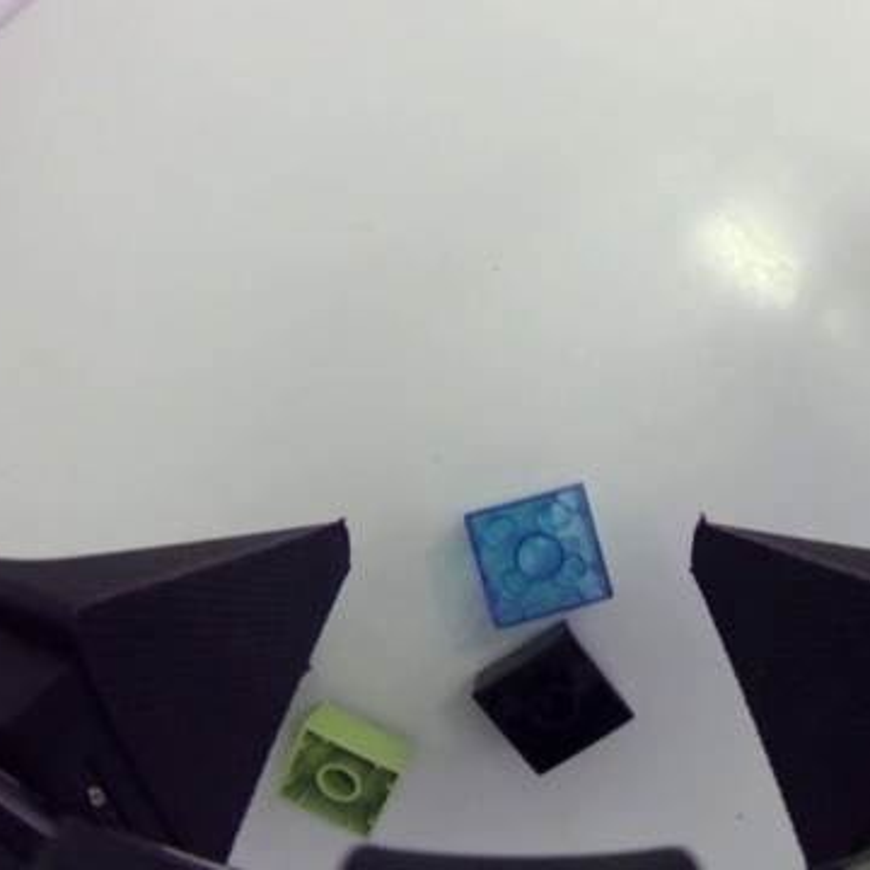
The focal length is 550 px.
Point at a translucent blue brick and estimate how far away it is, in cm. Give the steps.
Pixel: (532, 532)
Edges: (479, 572), (595, 540)
Span in the image = sqrt((595 - 479)^2 + (572 - 540)^2) = 120 px
True span ≈ 3.1 cm
Depth = focal length * true span / span in the image = 550 * 3.1 / 120 = 14.2 cm
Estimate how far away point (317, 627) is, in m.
0.094
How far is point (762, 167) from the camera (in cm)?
17.8
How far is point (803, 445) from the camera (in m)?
0.161
